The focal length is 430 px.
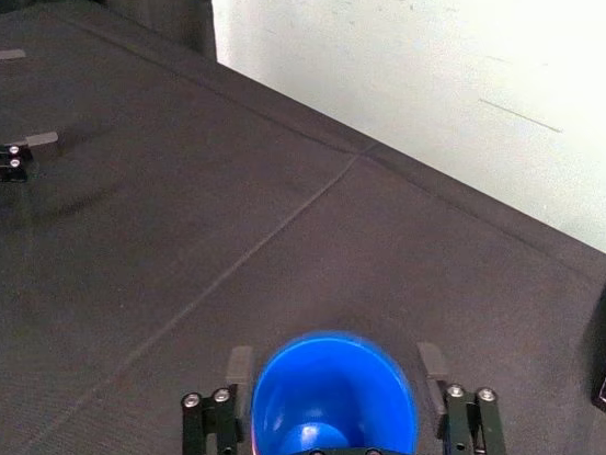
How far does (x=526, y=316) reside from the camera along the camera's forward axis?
1.089ft

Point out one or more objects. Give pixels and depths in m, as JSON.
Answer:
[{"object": "blue cup", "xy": [330, 395], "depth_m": 0.217}]

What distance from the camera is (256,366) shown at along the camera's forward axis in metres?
0.29

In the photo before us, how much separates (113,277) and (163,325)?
0.06 m

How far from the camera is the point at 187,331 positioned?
309mm

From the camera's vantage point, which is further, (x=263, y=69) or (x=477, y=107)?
(x=263, y=69)

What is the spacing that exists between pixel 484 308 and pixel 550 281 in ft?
0.23

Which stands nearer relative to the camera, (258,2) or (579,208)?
(579,208)

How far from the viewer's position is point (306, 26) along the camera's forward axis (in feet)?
2.56

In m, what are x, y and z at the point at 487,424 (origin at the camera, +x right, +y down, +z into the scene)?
(0.061, 0.065, 0.142)

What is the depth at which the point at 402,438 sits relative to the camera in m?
0.19

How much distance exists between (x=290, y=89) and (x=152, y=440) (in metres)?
0.76

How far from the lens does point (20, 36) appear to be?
60.1 centimetres

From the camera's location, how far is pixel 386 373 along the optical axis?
197mm

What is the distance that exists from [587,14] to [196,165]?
0.49 meters

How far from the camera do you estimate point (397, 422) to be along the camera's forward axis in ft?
0.63

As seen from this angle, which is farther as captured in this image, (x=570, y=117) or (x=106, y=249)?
(x=570, y=117)

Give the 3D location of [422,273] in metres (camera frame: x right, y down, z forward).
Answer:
(0.098, 0.038, 0.355)
